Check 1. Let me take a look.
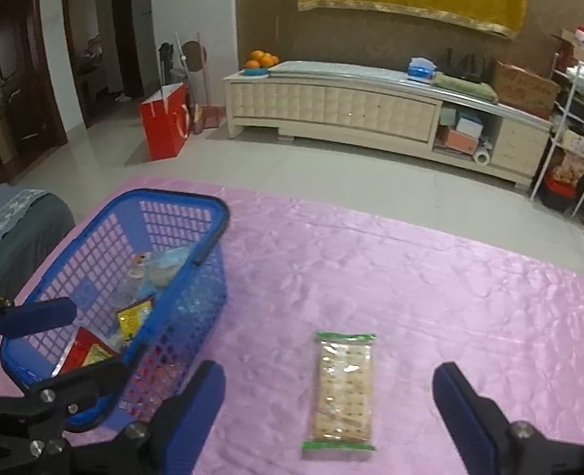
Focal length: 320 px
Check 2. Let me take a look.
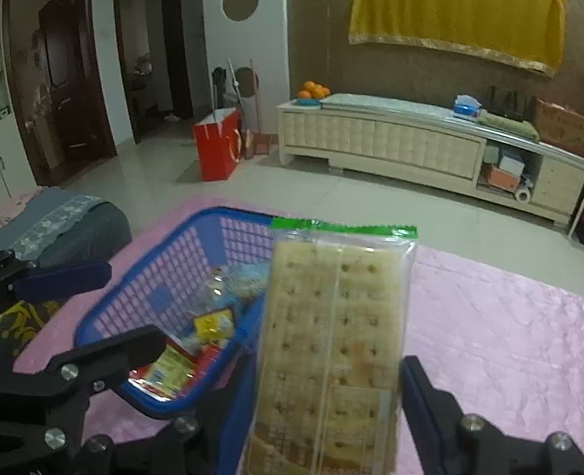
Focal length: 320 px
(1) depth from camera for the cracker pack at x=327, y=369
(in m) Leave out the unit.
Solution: 0.10
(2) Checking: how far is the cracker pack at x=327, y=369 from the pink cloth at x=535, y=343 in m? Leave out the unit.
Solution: 0.41
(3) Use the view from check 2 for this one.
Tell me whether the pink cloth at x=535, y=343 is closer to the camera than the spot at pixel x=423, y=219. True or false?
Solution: true
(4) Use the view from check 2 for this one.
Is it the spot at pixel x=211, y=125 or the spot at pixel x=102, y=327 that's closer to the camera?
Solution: spot at pixel x=102, y=327
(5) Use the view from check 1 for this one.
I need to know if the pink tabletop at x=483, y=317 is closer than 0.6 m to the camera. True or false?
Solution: true
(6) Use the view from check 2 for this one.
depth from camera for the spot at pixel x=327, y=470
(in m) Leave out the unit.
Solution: 0.08
